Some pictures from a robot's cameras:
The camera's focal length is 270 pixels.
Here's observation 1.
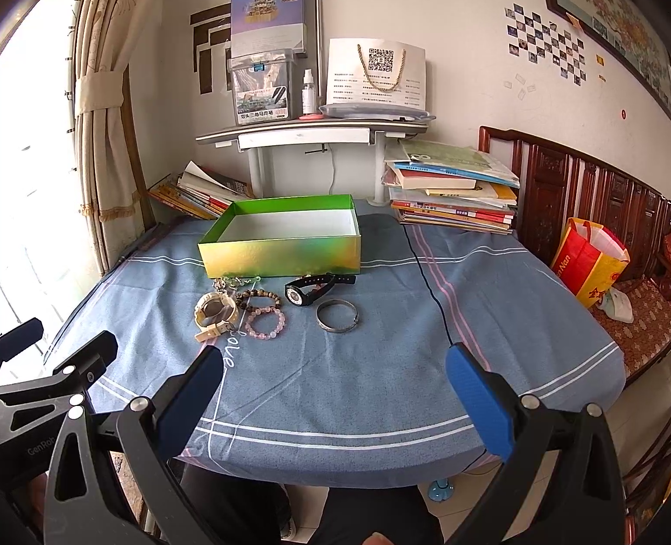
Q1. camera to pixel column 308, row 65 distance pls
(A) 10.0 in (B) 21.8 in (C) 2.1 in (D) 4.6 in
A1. (B)

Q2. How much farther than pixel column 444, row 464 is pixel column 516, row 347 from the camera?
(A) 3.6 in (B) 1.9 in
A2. (A)

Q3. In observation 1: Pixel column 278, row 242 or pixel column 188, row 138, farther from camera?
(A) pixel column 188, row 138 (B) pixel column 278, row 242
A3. (A)

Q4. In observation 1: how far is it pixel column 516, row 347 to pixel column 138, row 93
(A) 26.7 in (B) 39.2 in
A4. (B)

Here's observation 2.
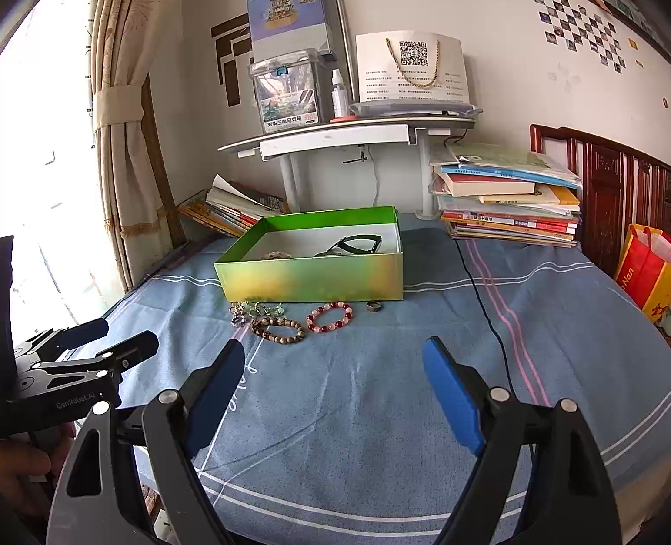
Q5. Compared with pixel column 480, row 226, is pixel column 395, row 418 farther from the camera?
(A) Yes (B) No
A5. (B)

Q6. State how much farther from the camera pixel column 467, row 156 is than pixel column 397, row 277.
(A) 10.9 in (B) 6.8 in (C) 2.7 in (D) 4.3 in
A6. (C)

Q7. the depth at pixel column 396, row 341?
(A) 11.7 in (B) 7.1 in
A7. (A)

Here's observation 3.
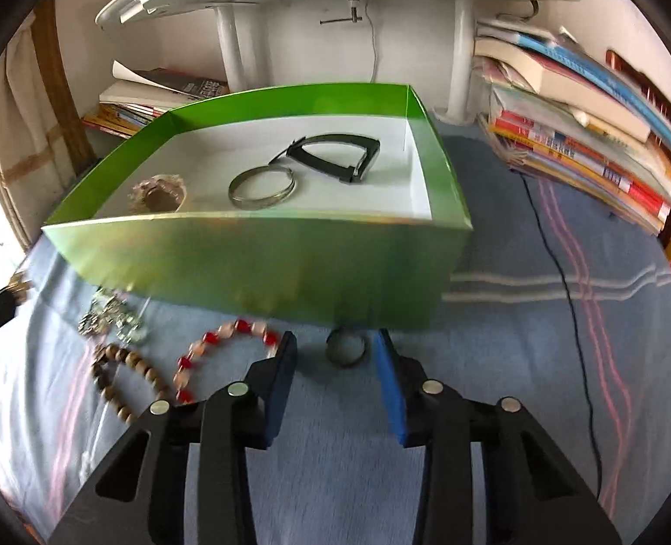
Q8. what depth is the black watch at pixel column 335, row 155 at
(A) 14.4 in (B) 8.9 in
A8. (B)

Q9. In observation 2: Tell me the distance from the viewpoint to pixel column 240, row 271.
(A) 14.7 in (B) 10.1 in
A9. (A)

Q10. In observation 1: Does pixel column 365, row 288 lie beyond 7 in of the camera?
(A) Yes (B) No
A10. (A)

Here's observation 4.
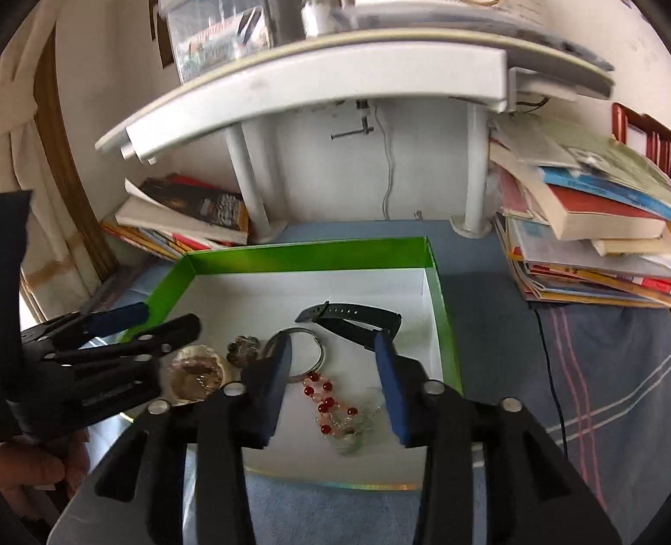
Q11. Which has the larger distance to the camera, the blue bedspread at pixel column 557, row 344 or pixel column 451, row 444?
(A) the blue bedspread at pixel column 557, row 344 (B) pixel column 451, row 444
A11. (A)

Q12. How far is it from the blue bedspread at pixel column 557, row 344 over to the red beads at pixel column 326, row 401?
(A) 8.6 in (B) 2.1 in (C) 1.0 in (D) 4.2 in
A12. (A)

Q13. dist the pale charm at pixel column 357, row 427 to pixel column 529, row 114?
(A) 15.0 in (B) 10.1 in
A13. (A)

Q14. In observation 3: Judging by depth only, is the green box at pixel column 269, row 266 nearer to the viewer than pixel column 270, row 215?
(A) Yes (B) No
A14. (B)

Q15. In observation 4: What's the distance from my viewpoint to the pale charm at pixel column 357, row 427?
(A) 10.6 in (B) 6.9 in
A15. (B)

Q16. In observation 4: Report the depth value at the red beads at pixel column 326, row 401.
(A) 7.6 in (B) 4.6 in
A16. (A)

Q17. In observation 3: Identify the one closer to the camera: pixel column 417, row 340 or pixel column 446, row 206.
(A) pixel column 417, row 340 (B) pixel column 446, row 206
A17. (B)

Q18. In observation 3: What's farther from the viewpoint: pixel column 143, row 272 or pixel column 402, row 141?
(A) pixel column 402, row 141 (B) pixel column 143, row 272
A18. (A)

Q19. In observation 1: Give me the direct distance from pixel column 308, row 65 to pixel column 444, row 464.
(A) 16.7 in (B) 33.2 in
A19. (B)

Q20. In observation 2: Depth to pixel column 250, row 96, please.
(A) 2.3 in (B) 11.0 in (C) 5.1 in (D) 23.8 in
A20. (D)

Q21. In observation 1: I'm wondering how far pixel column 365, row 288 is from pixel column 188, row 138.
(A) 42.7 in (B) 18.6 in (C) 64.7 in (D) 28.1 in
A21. (D)

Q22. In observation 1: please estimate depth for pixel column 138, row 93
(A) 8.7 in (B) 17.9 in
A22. (B)

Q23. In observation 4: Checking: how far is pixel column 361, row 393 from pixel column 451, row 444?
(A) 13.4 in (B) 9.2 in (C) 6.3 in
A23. (C)

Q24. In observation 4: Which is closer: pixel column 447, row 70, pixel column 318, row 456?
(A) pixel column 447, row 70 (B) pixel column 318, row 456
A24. (A)

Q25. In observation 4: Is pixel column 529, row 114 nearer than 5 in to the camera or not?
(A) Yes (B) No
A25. (B)

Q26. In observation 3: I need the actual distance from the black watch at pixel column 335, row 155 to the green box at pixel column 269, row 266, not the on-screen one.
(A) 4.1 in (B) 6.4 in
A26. (B)

